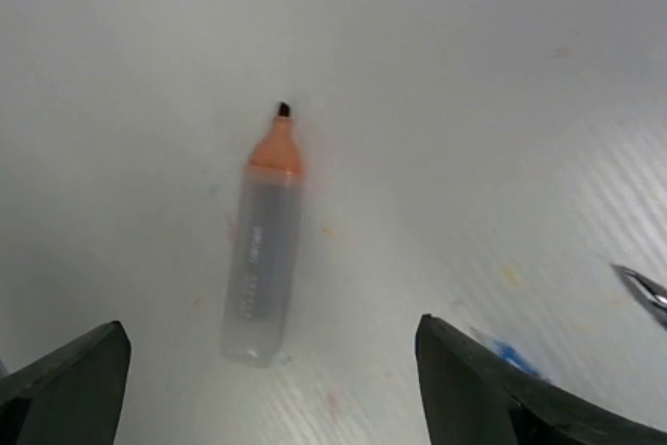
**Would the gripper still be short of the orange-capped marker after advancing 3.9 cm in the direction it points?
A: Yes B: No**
A: Yes

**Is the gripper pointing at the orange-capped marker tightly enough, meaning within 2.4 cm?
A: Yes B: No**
B: No

